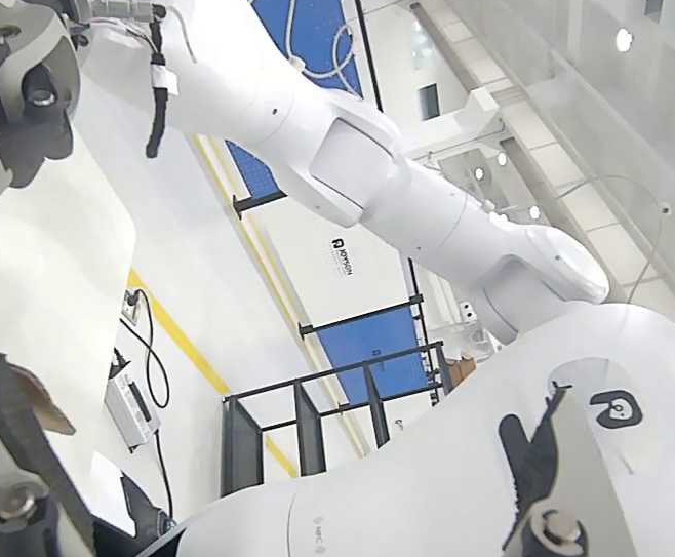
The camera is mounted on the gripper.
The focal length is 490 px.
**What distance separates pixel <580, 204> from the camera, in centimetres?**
508.0 centimetres

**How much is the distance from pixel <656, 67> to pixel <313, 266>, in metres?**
3.104 metres

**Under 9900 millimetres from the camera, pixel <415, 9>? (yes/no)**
yes

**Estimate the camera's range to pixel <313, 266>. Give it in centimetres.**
389.2 centimetres

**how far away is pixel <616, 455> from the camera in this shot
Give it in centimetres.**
34.0 centimetres

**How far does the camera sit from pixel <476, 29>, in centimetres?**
614.6 centimetres

